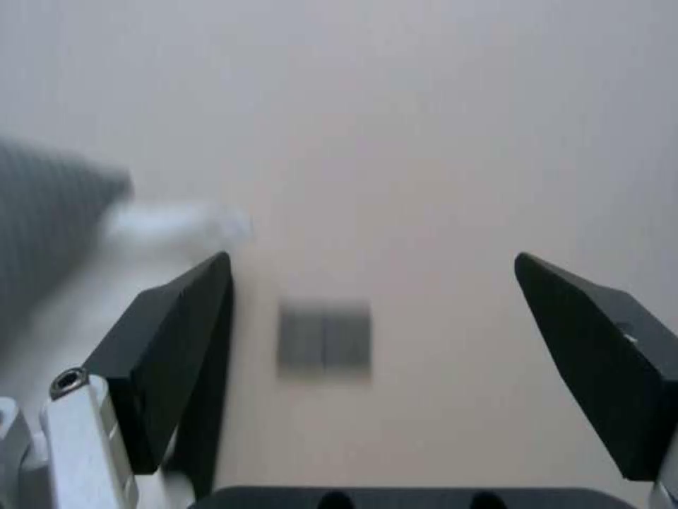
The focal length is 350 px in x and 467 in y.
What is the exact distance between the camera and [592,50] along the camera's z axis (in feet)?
2.259

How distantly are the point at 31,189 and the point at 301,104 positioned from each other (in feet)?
1.550

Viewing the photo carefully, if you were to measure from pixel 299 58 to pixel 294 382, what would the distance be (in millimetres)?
511

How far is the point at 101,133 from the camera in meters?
0.762

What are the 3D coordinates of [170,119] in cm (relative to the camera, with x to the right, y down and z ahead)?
(-37.0, -22.1, 75.4)

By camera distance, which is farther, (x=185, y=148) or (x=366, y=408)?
(x=185, y=148)

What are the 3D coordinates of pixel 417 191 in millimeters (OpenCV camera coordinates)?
(150, -90, 668)

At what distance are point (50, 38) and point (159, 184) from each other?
0.427 meters

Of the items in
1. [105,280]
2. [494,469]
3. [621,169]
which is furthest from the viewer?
[621,169]

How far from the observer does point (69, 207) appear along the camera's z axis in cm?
41.1

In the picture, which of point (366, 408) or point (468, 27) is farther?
point (468, 27)

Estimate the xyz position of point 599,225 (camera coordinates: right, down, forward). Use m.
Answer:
(0.470, -0.039, 0.616)

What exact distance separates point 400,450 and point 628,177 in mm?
557

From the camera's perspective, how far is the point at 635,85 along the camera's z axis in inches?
26.12

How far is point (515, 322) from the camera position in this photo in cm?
59.5

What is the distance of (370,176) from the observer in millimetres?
684

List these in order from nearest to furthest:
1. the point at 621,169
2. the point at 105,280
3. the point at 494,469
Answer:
the point at 105,280
the point at 494,469
the point at 621,169

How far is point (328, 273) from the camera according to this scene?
0.655 m

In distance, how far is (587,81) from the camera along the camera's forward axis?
2.219 ft

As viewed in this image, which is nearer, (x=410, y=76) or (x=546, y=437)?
(x=546, y=437)

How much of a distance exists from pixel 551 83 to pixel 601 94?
3.66 inches

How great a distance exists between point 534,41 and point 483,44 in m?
0.103

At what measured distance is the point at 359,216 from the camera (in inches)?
26.40
